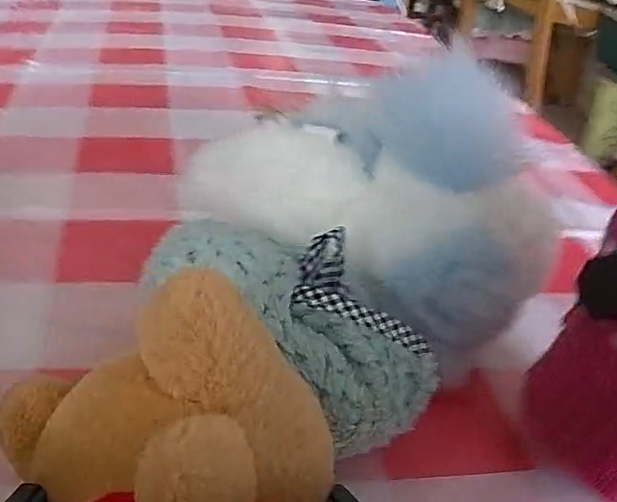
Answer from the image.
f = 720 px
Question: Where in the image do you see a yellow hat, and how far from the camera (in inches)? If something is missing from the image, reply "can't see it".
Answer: can't see it

Question: Range to the yellow bear plush @ (x=176, y=489), in inches? If something is missing from the image, reply "can't see it".
Answer: 4.1 in

Question: Point to a teal knitted hat. If something is missing from the image, reply "can't see it".
Answer: (x=304, y=336)

Question: What's the z-distance of pixel (x=306, y=318) from the camera, in inches?
Answer: 7.1 in

